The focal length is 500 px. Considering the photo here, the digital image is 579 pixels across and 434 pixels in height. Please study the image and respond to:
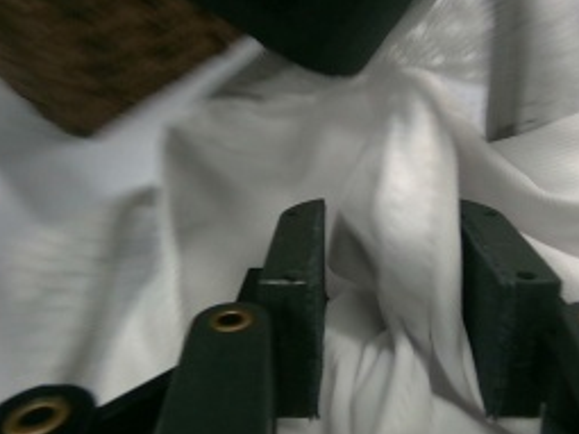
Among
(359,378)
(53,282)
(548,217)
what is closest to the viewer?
(359,378)

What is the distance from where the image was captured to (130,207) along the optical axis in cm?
20.3

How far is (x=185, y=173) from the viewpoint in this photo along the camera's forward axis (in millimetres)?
196

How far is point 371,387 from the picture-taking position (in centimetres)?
11.3

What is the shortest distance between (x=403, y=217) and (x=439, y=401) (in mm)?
40

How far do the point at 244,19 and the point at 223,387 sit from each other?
0.047 m

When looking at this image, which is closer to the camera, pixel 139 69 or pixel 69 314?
pixel 69 314

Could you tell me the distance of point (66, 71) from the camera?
209mm

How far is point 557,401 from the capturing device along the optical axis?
0.066 meters

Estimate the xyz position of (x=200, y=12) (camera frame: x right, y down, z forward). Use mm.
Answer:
(-40, -95, 232)

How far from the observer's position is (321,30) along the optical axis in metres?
0.065

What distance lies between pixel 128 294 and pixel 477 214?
0.423 feet

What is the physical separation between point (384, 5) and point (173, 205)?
141mm

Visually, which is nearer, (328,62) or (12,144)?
(328,62)

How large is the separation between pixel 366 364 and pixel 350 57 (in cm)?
7.8

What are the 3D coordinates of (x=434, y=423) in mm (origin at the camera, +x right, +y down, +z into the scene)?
(30, 43, 99)

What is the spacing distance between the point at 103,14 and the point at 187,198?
8.4 cm

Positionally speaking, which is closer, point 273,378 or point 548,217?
point 273,378

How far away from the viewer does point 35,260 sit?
195 mm

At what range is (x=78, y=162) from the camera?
0.733ft

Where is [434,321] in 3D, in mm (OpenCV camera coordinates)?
(27, 19, 89)

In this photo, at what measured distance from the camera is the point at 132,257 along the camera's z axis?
18.8 cm

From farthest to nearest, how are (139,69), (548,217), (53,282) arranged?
(139,69), (53,282), (548,217)
